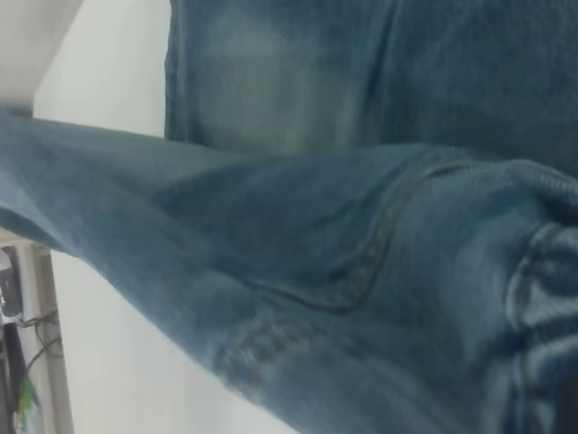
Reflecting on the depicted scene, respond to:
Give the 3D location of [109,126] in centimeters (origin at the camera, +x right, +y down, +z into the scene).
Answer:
(-15.2, -7.7, 73.6)

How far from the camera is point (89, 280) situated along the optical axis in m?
0.85

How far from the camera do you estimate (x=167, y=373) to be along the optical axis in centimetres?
66.4

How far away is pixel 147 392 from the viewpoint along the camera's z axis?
714 millimetres

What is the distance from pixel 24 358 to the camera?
6.473 feet

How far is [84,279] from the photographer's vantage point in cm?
86.4

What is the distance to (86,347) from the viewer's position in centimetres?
88.0

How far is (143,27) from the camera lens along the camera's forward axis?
632mm

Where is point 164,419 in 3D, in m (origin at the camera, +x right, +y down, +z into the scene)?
(-0.097, 0.158, 0.683)

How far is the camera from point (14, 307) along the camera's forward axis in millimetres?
1974

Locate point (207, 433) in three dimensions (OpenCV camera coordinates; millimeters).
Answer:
(-56, 149, 602)

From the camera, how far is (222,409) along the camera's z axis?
1.871 ft
